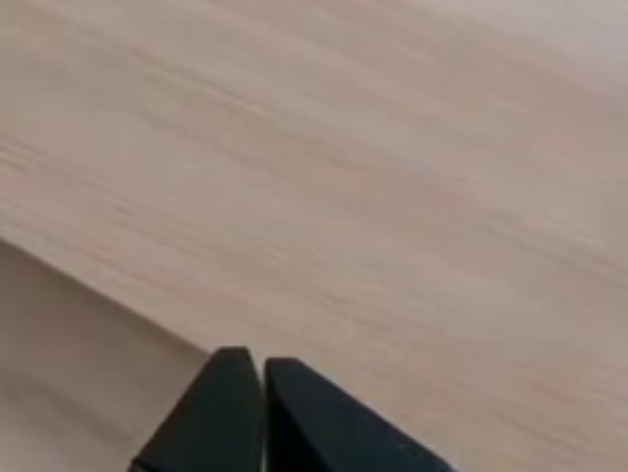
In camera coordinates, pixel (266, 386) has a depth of 3.7 in.
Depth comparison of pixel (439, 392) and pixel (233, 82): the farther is pixel (233, 82).
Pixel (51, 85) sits 12.7 in from the camera.
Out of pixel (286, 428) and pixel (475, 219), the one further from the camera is pixel (475, 219).
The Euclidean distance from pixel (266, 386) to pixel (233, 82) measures 9.0 in.
